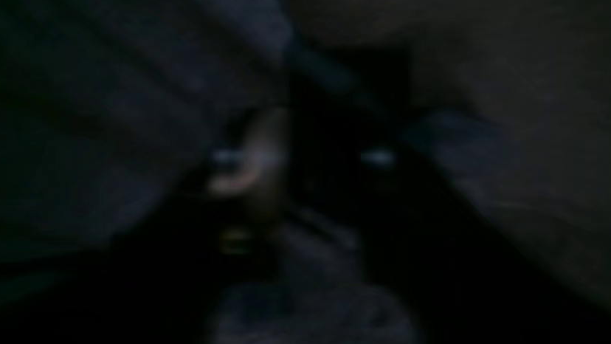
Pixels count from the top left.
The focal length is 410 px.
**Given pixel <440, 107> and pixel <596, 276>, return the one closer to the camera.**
pixel <440, 107>

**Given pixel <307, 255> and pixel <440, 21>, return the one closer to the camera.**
pixel <440, 21>

